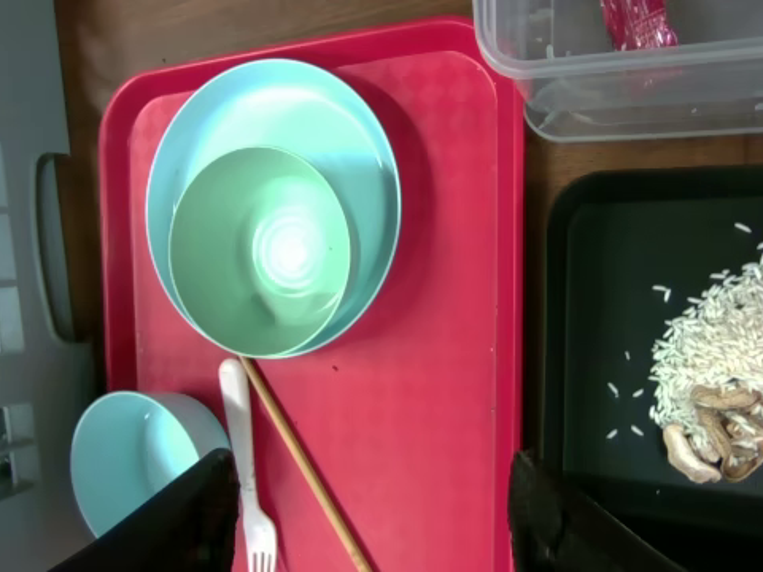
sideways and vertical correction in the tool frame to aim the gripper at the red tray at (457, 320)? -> right by 0.048 m, then down by 0.073 m
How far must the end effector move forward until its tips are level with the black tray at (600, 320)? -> 0.169 m
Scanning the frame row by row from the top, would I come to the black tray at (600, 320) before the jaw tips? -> yes
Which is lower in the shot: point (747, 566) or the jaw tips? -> point (747, 566)
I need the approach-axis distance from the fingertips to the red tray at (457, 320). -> 0.194 m
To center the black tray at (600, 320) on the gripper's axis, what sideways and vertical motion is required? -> right by 0.120 m, then down by 0.059 m
